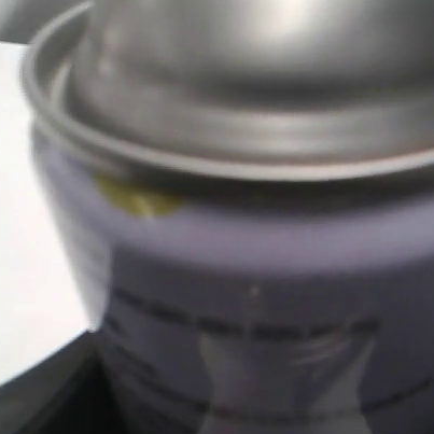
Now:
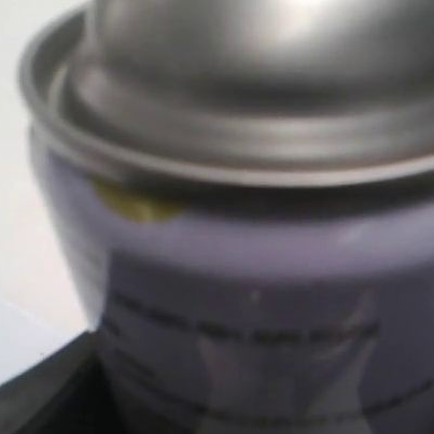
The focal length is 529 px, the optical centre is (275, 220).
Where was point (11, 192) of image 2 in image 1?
[10, 312]
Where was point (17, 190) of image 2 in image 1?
[16, 309]
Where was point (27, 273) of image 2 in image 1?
hidden
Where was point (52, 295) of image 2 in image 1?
hidden
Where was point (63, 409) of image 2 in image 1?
on the gripper
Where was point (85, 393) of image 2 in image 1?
on the gripper
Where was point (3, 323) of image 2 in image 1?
out of view
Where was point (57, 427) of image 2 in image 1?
on the gripper
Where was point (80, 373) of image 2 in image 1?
on the gripper
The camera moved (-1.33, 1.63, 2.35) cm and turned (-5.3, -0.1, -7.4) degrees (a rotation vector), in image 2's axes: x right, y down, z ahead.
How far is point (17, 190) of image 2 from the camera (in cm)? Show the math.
Match in image 1: (16, 309)
Lens distortion: small
Corrected for the turn = (16, 309) rotated by (5.3, 0.1, 7.4) degrees = (13, 226)
Disparity in y = 226 − 190 = 36 px
Pixels from centre = 226 − 220 = 6 px
Depth = (focal length × move down − pixels from centre × move ahead) / disparity = (529 × 1.63 − 6 × 2.35) / 36 = (862.27 − 14.1) / 36 = 848.17 / 36 = 23.6 cm
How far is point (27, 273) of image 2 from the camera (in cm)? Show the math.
Match in image 1: hidden, so can't triangulate
Estimated depth ≈ 21.2 cm
